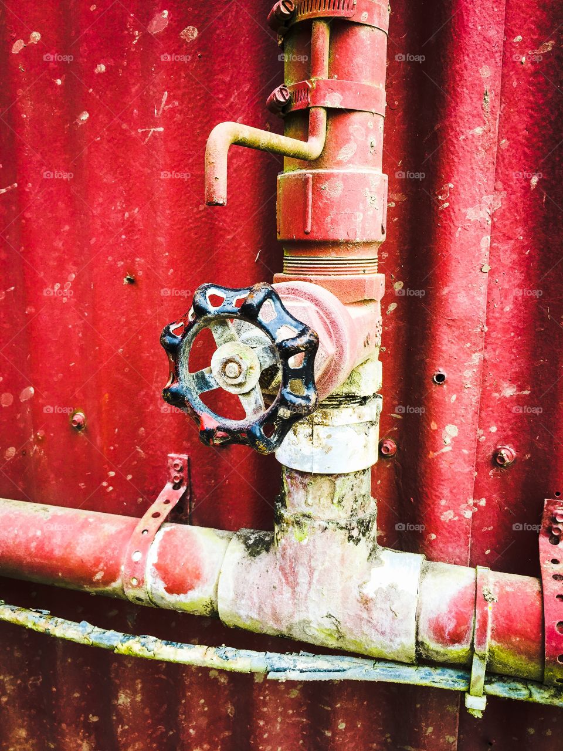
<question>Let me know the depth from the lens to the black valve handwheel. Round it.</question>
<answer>32 centimeters</answer>
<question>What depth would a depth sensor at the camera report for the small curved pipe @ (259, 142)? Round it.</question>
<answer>35 centimeters</answer>
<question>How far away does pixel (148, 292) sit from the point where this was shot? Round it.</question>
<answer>51 centimeters</answer>
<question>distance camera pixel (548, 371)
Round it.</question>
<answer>45 centimeters</answer>
